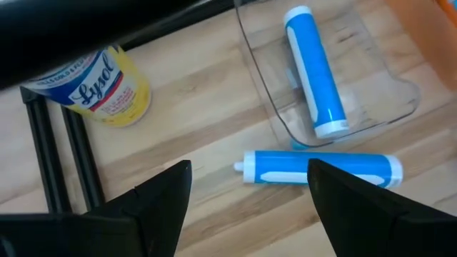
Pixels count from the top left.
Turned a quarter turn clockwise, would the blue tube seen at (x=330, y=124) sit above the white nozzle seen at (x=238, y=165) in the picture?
No.
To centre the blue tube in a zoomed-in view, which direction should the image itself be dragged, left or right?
Left.
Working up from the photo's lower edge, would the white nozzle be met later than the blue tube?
No.
